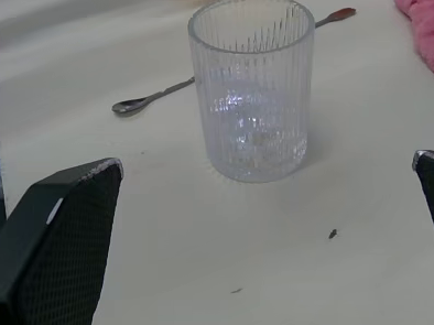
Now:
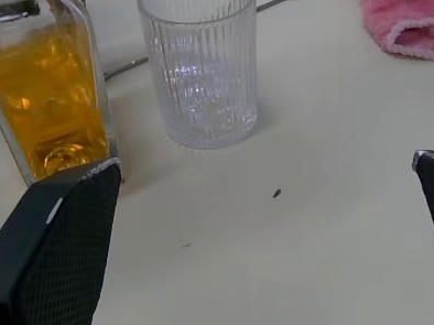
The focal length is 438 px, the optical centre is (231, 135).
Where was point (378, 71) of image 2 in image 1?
[433, 99]
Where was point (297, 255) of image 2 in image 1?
[358, 305]
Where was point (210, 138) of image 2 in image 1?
[258, 170]
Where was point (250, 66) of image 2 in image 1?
[303, 96]
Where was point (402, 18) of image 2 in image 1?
out of view
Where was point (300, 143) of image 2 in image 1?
[353, 178]
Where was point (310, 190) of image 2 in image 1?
[367, 230]
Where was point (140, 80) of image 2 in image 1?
[181, 106]
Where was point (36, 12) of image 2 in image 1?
moved
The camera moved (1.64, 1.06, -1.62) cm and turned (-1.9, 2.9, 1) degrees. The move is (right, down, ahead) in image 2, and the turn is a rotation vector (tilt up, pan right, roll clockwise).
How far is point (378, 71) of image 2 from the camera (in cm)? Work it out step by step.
Same point in image 1: (433, 99)
Lens distortion: small
Without the rotation = (433, 99) rotated by (1.9, -2.9, -1) degrees = (407, 82)
Parallax in x = 407 - 378 = 29 px
Pixels from centre = 407 - 231 = 176 px
Depth = (focal length * move right - pixels from centre * move ahead) / parallax = (438 * 1.64 - 176 * (-1.62)) / 29 = (718.32 - (-285.12)) / 29 = 1003.44 / 29 = 34.6 cm
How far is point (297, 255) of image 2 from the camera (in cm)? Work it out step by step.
Same point in image 1: (358, 305)
Lens distortion: small
Without the rotation = (358, 305) rotated by (1.9, -2.9, -1) degrees = (336, 284)
Parallax in x = 336 - 297 = 39 px
Pixels from centre = 336 - 231 = 105 px
Depth = (focal length * move right - pixels from centre * move ahead) / parallax = (438 * 1.64 - 105 * (-1.62)) / 39 = (718.32 - (-170.1)) / 39 = 888.42 / 39 = 22.8 cm
